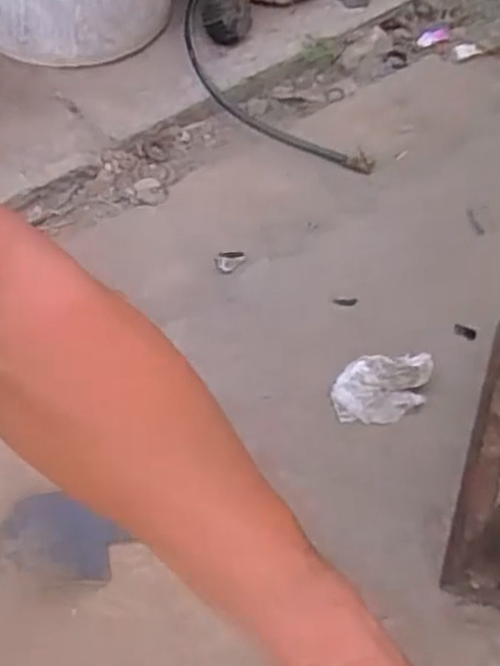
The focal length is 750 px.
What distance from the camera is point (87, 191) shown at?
0.859 metres

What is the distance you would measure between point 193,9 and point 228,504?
787mm

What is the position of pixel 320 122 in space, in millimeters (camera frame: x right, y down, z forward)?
(81, -258, 975)

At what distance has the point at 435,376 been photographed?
73.6 cm

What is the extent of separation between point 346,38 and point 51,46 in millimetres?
396

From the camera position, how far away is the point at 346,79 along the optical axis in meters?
1.057

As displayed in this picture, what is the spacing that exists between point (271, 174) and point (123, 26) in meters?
0.265

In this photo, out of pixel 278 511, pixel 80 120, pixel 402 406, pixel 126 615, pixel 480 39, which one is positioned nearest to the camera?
pixel 278 511

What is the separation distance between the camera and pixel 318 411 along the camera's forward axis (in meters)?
0.716

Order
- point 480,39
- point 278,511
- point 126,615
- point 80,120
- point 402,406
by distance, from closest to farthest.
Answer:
1. point 278,511
2. point 126,615
3. point 402,406
4. point 80,120
5. point 480,39

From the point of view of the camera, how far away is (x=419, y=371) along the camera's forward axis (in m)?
0.723

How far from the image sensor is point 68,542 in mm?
589

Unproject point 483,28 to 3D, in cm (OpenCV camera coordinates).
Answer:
(31.0, -41.7, 113.0)

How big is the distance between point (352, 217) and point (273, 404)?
0.257 meters

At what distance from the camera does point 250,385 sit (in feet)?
2.363

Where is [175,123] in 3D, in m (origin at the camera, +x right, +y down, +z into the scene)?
(-0.096, -0.256, 0.936)

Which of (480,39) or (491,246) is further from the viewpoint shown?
(480,39)

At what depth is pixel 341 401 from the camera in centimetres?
71.3

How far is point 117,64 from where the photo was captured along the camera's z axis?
3.116 feet

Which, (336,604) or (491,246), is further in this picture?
(491,246)

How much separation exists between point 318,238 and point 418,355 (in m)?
0.174

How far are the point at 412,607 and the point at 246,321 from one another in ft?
0.962

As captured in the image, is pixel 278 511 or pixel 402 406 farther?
pixel 402 406
